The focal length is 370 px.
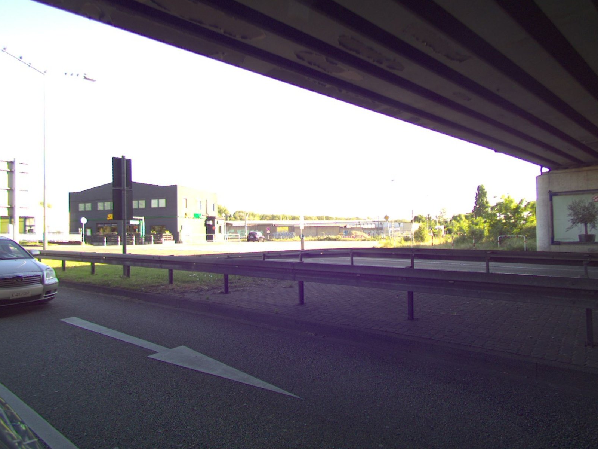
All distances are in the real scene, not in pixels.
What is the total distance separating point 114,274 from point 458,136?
13.3 meters

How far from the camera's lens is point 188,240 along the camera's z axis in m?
49.7

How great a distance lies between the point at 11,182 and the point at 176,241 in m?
27.1

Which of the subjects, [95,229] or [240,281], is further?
[95,229]

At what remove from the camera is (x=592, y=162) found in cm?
2030

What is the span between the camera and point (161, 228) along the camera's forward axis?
55.7 metres

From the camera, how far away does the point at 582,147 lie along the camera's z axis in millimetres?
18594

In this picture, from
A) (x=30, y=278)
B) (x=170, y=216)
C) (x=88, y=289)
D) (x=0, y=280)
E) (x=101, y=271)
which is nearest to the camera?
(x=0, y=280)

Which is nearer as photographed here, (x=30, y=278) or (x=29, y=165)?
(x=30, y=278)

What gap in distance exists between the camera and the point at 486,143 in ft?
51.2

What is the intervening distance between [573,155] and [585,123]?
7.11 metres

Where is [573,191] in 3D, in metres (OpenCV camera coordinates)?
(14.68, -1.71, 20.12)

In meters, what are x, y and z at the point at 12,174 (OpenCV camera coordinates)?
(-16.17, -2.73, 20.84)

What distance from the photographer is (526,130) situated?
45.2 feet

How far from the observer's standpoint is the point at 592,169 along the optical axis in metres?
20.1

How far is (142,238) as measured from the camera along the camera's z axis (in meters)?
45.0

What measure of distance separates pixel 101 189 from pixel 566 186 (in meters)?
51.8

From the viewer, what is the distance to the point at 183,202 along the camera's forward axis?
4924 centimetres

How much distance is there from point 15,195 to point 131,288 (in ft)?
56.3

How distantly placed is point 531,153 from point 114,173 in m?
19.7

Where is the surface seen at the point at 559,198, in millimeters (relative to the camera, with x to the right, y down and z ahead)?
(14540, -1427, 20963)

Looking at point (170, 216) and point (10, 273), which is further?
point (170, 216)

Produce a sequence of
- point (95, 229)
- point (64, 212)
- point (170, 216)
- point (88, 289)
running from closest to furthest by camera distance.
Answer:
1. point (88, 289)
2. point (170, 216)
3. point (95, 229)
4. point (64, 212)
